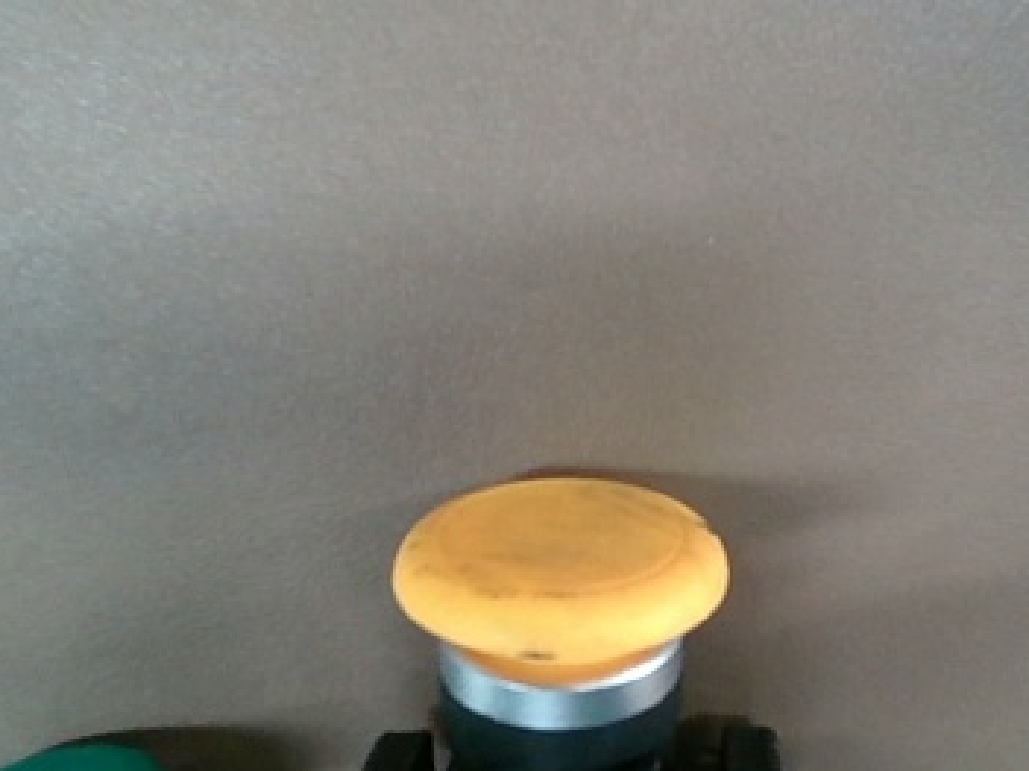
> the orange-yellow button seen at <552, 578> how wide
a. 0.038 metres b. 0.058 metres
a. 0.038 metres
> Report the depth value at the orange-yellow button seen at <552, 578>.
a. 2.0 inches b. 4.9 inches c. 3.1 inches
b. 4.9 inches
